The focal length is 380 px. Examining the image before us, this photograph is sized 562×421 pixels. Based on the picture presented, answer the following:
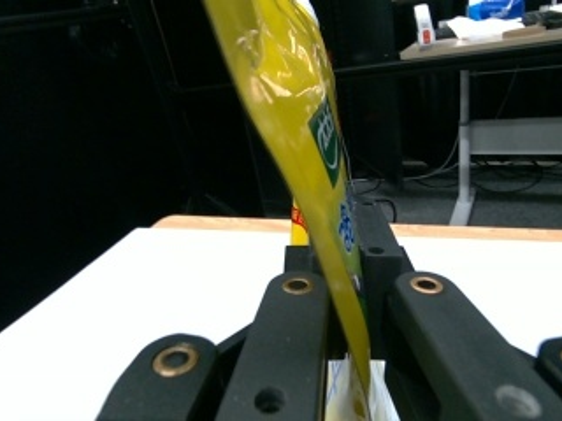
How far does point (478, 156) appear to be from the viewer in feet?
6.164

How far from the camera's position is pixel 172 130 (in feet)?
4.727

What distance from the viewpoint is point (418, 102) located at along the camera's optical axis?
1.796 metres

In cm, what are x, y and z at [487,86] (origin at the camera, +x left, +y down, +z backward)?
(-87.6, -52.6, -155.5)

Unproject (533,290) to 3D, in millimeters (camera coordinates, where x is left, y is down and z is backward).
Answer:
(-240, 76, -346)

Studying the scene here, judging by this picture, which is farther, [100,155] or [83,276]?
[100,155]

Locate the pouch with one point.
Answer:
(302, 130)

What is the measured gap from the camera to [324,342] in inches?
2.36

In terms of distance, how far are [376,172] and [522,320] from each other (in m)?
1.484

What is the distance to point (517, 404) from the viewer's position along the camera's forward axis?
0.146 ft

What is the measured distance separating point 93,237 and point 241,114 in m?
0.647

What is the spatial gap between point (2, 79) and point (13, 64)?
2.10 inches

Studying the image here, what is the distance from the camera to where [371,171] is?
177.1 centimetres

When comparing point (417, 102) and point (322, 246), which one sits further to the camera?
point (417, 102)

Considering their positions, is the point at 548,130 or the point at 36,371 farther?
the point at 548,130

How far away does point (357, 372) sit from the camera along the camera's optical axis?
7.9 centimetres

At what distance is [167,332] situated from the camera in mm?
422

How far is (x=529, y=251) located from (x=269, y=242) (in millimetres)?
315
